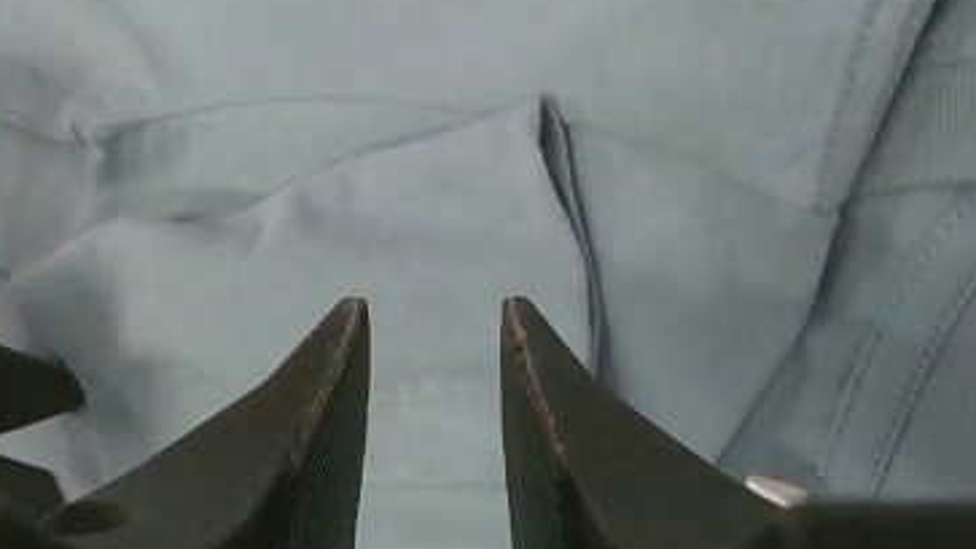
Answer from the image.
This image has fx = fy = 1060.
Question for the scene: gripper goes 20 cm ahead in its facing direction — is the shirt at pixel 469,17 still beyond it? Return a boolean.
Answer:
false
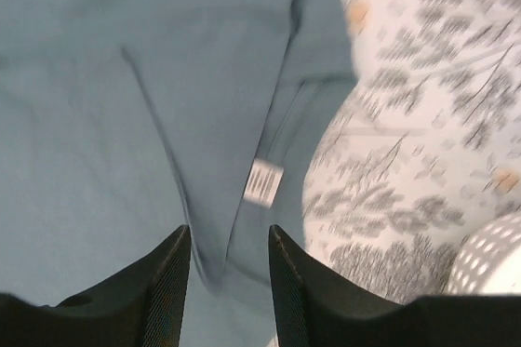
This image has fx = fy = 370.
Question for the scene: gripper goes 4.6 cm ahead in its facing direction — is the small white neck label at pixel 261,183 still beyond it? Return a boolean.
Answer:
true
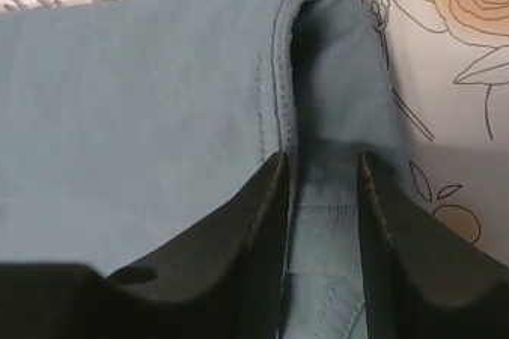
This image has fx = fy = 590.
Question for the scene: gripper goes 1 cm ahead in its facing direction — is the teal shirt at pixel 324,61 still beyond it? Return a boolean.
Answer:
true
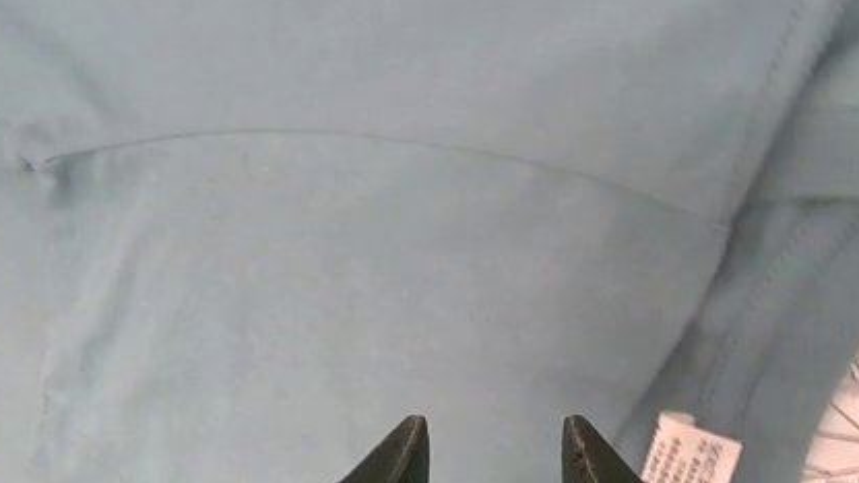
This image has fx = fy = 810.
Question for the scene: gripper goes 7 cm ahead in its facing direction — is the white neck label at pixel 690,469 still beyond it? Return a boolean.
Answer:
false
